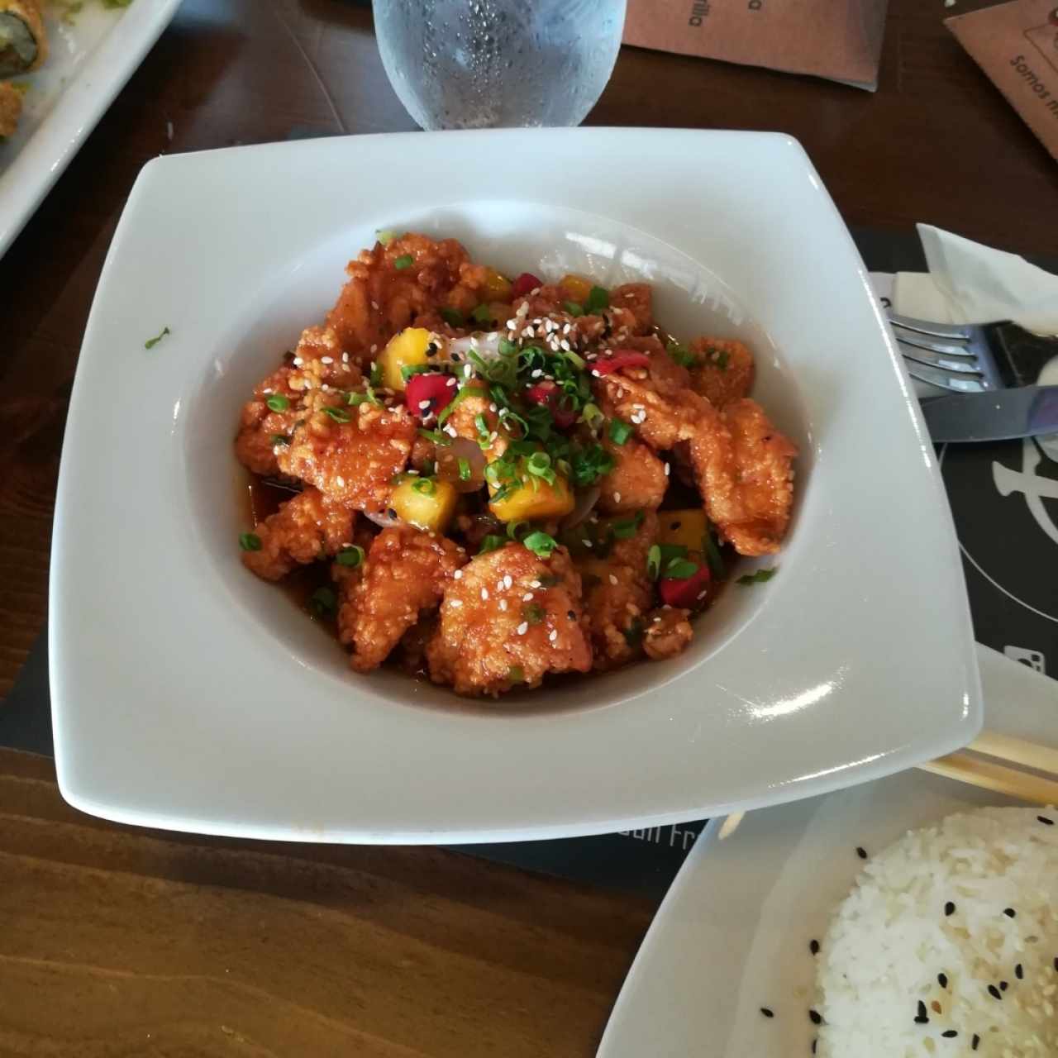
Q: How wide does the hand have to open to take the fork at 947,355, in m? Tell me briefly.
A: Close to 0.022m.
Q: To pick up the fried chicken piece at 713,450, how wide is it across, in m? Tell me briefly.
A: Close to 0.026m.
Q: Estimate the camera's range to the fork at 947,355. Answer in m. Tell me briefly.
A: 0.435m from the camera.
